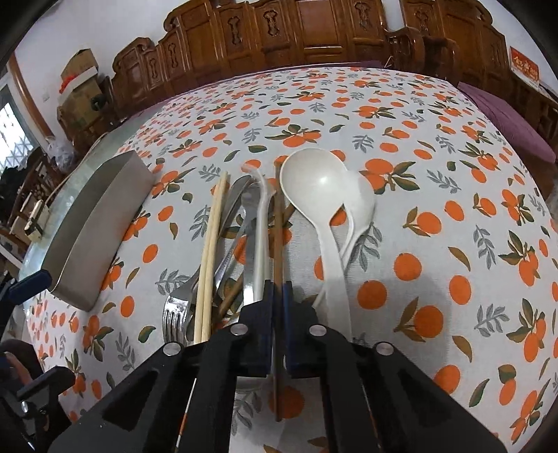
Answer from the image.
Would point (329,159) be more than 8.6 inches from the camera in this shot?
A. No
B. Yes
A
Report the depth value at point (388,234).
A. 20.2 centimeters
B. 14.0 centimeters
B
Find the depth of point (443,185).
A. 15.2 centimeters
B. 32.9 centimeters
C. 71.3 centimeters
A
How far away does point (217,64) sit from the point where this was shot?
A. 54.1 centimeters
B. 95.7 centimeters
B
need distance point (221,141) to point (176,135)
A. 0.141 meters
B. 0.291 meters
A
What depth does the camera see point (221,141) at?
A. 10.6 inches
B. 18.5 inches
A
